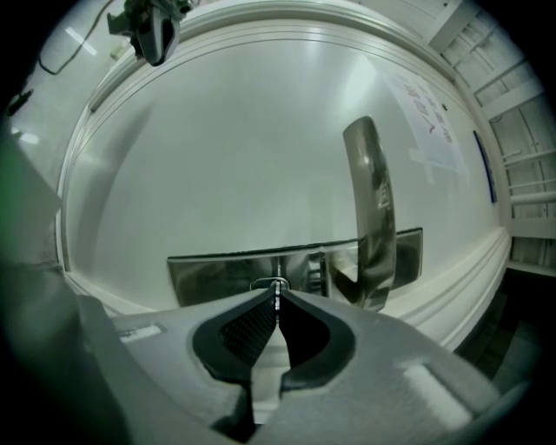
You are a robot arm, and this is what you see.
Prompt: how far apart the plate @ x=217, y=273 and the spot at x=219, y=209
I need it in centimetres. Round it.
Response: 7

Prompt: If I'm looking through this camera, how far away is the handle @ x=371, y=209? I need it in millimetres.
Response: 67

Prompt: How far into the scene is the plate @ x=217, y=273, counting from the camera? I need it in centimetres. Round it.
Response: 13

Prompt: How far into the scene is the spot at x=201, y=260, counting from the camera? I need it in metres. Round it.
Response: 0.13

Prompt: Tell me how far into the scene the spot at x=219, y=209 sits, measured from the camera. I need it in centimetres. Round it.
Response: 14

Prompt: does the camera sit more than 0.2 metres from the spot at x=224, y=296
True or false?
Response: False.

